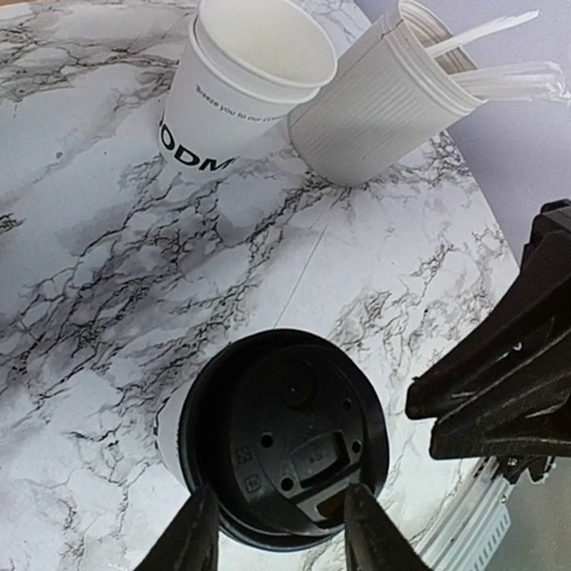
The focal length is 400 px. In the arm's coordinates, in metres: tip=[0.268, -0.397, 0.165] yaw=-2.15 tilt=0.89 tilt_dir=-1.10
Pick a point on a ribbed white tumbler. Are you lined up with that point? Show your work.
Ribbed white tumbler: at (383, 100)
Spot straight below the gripper: (235, 486)
Gap right in the picture ~ 0.127 m
Gap up in the picture ~ 0.241 m
Picture right, in the arm's axes = (cos(yaw), sin(yaw)) = (cos(-2.15), sin(-2.15)) = (-0.547, -0.837)
Picture up, in the arm's axes = (-sin(yaw), cos(yaw)) = (0.837, -0.547)
Move = gap right * picture right + gap up * picture up = 0.127 * (-0.547, -0.837) + 0.241 * (0.837, -0.547) = (0.132, -0.238) m
Target = tip + move = (0.268, -0.397) + (0.132, -0.238) = (0.400, -0.635) m
Length of the move = sqrt(0.132**2 + (-0.238)**2) = 0.272 m
Lined up (within 0.02 m)? 0.272 >= 0.02, so no
